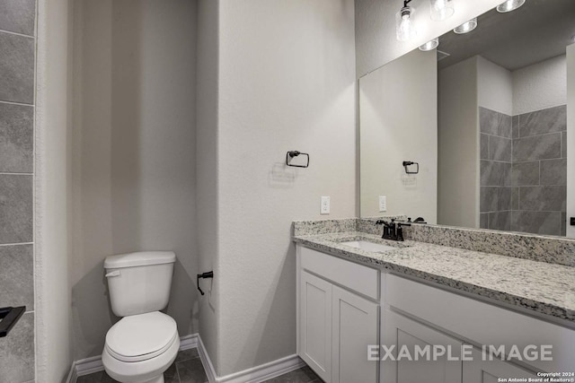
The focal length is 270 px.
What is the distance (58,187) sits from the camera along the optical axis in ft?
4.73

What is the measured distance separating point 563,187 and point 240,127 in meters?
1.57

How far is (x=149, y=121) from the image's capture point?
1974 mm

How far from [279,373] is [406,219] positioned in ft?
4.29

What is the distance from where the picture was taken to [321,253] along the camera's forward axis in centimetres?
154

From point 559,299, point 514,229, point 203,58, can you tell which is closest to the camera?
point 559,299

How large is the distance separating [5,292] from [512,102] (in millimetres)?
2365

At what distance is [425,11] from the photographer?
1.62 metres

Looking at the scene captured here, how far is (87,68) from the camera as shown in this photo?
5.87 ft

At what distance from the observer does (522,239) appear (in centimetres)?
121

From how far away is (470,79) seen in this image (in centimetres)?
147

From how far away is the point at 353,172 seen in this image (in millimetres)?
2061

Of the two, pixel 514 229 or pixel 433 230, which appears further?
pixel 433 230

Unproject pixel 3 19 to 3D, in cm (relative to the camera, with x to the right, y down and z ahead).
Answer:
(-116, -70, 109)

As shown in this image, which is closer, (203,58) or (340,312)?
(340,312)

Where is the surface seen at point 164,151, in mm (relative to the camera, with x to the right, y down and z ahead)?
(-921, -304, 2016)

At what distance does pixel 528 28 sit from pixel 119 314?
274 cm

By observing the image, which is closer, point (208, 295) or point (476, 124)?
point (476, 124)

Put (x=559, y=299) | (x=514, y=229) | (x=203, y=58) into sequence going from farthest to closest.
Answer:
(x=203, y=58) → (x=514, y=229) → (x=559, y=299)

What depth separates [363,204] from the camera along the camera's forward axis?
6.66 feet

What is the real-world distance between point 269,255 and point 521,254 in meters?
1.28

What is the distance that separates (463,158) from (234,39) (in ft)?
4.88

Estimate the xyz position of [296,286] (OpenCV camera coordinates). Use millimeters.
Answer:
(57, 638, 1797)
